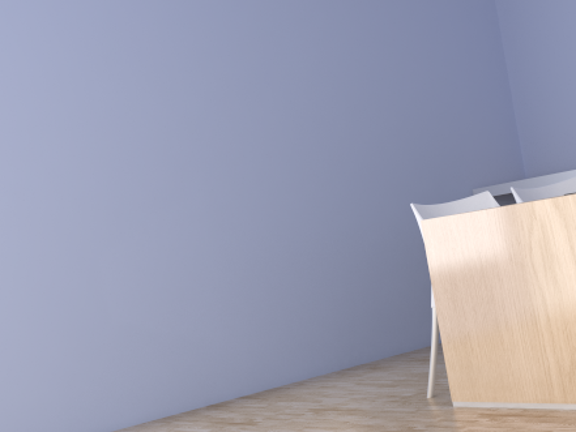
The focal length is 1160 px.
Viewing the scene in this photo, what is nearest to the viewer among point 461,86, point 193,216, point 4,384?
point 4,384

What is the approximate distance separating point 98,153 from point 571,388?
267cm

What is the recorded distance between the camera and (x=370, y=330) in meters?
6.30

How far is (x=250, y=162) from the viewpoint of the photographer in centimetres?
600

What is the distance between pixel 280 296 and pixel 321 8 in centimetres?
161

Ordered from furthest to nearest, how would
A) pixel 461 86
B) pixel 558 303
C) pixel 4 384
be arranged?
pixel 461 86
pixel 4 384
pixel 558 303

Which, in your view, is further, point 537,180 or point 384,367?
point 537,180

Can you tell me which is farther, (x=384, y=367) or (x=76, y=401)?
(x=384, y=367)

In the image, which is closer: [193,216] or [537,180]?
[193,216]

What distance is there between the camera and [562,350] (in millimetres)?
3841

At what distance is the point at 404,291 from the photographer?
21.2 feet

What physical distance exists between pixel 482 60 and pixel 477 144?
53 centimetres

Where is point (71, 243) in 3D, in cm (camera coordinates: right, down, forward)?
(-99, 13, 543)

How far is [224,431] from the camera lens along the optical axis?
4.81 metres

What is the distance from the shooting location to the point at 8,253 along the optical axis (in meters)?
5.27

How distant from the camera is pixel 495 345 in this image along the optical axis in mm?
4110

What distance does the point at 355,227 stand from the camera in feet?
20.8

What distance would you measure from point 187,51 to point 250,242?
1.01 meters

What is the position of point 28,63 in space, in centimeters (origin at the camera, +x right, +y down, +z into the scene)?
(-117, -69, 542)

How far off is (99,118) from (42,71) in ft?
1.10

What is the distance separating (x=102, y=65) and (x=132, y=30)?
0.25 meters

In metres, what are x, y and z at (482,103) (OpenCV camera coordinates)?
(1.18, -0.68, 6.95)

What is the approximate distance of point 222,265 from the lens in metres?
5.84
